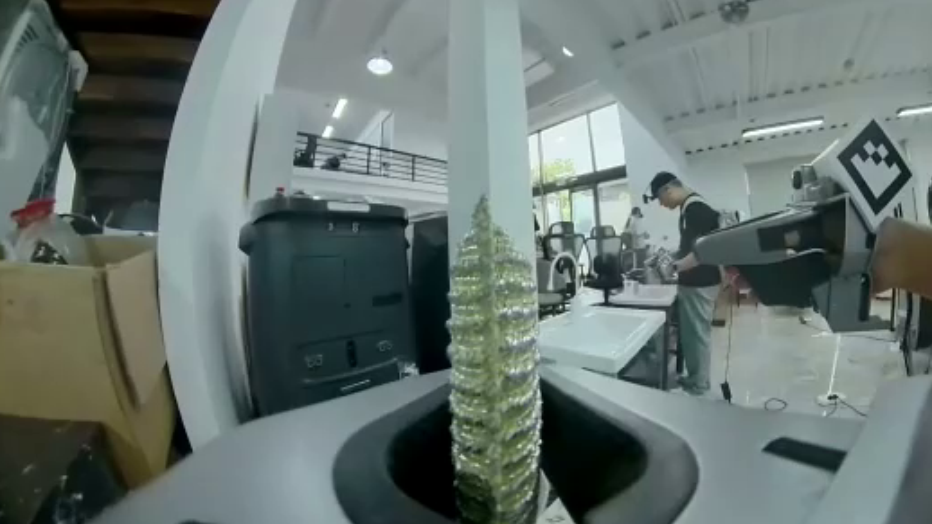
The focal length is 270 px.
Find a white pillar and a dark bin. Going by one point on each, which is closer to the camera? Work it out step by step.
White pillar: at (486, 80), depth ≈ 89.5 cm
Dark bin: at (326, 294), depth ≈ 75.2 cm
Comparison: 75.2 < 89.5
Closer: dark bin
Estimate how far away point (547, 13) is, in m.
1.55
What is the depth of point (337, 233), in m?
0.80
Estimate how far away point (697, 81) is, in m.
2.65
